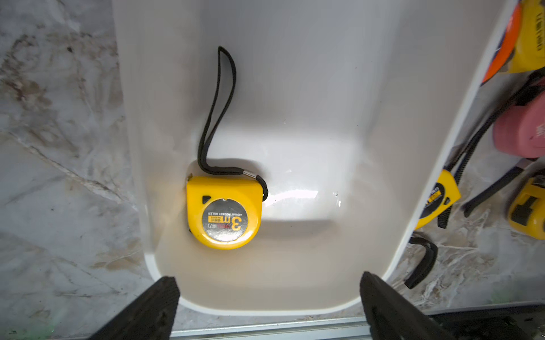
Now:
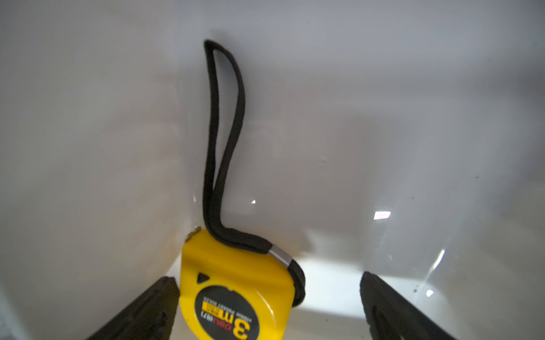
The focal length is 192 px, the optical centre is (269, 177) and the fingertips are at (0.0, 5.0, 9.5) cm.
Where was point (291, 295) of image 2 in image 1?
[261, 193]
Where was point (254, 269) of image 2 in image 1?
[237, 183]
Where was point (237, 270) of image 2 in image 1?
[227, 186]
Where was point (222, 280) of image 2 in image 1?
[219, 195]
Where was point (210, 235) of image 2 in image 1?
[203, 172]
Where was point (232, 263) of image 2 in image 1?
[224, 182]
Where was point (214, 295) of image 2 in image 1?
[215, 208]
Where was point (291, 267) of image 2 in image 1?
[258, 178]
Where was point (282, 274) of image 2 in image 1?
[253, 182]
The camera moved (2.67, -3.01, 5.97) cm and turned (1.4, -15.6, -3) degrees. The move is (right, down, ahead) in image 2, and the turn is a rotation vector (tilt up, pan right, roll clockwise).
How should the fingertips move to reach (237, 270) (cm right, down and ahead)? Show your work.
In image 1: (227, 186)
Lens distortion: small
Corrected for the turn = (227, 186) rotated by (-1.4, 15.6, 3) degrees = (279, 190)
Parallax in y = 190 − 270 = -80 px
Pixels from centre = 190 − 177 = 13 px
Depth = (focal length × move down − pixels from centre × move ahead) ÷ parallax = (192 × (-3.01) − 13 × 5.97) ÷ (-80) = (-577.92 − 77.61) ÷ (-80) = -655.53 ÷ (-80) = 8.2 cm
Right of the camera ≈ -1.4 cm
Down from the camera ≈ 3.7 cm
Offset = (right, down, depth) − fingertips = (-1.4, 3.7, 8.2) − (0.0, 5.0, 9.5) = (-1.4, -1.3, -1.3) cm
Would the fingertips close on that exact spot? maybe
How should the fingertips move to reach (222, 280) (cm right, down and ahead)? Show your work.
In image 1: (219, 195)
Lens distortion: small
Corrected for the turn = (219, 195) rotated by (-1.4, 15.6, 3) degrees = (271, 198)
Parallax in y = 198 − 280 = -82 px
Pixels from centre = 198 − 177 = 21 px
Depth = (focal length × move down − pixels from centre × move ahead) ÷ parallax = (192 × (-3.01) − 21 × 5.97) ÷ (-82) = (-577.92 − 125.37) ÷ (-82) = -703.29 ÷ (-82) = 8.6 cm
Right of the camera ≈ -2.1 cm
Down from the camera ≈ 4.3 cm
Offset = (right, down, depth) − fingertips = (-2.1, 4.3, 8.6) − (0.0, 5.0, 9.5) = (-2.1, -0.7, -0.9) cm
Would the fingertips close on that exact spot? maybe
